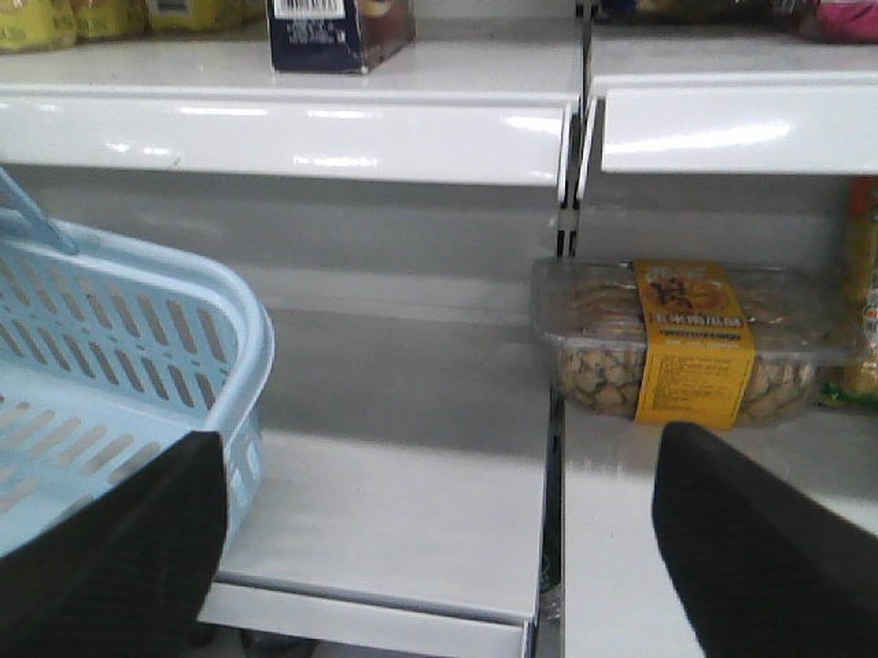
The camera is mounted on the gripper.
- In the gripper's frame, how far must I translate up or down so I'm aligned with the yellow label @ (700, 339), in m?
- It's 0.130 meters down in the gripper's frame.
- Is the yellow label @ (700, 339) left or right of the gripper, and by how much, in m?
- Around 0.192 meters to the right.
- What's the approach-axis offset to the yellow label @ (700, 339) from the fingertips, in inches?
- The yellow label @ (700, 339): 13.9 inches.
